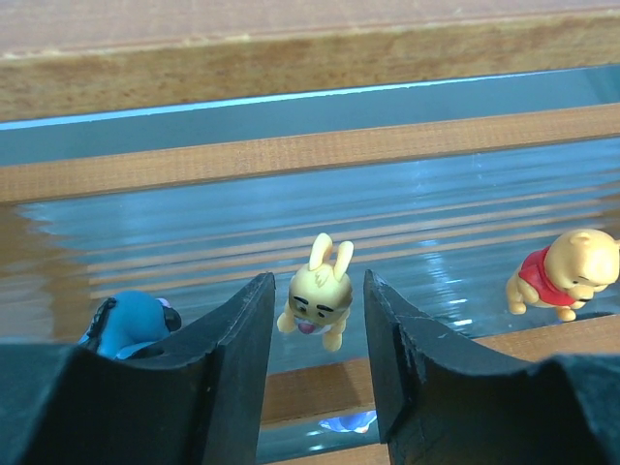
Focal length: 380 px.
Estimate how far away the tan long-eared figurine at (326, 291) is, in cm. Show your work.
Real size ~ 2.3 cm
Edges: (292, 279), (351, 300)
Size in pixels = sqrt((351 - 292)**2 + (300 - 279)**2) = 63 px
Depth = focal length * real size / size in pixels = 380 * 2.3 / 63 = 13.9 cm
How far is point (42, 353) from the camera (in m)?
0.034
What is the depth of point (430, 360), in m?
0.065
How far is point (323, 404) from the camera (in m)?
0.152
